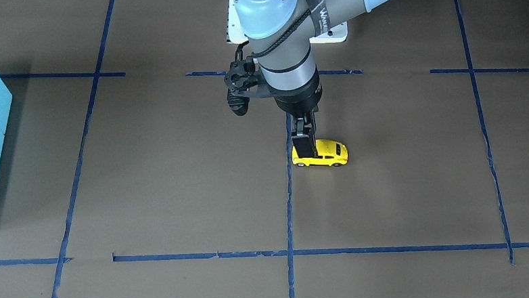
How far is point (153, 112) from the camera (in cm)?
93.7
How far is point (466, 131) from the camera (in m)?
0.96
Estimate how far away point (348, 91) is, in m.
0.98
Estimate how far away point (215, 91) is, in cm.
96.5
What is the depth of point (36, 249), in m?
0.81
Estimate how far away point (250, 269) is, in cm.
81.7
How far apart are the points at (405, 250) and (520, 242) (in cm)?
21.5
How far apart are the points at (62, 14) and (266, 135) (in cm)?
54.7
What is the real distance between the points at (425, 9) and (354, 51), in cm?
21.2
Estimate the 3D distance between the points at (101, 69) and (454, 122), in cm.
74.1
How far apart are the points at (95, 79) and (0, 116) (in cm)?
18.5
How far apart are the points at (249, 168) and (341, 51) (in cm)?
34.4
